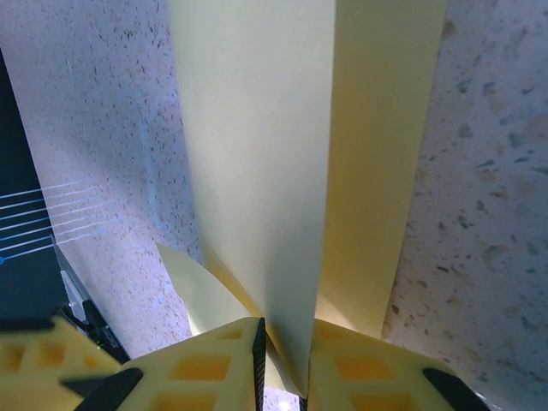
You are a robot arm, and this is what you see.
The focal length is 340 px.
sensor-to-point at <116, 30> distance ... 16.8 cm
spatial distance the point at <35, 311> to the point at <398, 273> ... 76.9 cm
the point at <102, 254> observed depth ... 33.5 cm
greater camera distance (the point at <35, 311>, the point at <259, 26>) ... the point at <35, 311>
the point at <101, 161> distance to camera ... 25.0 cm
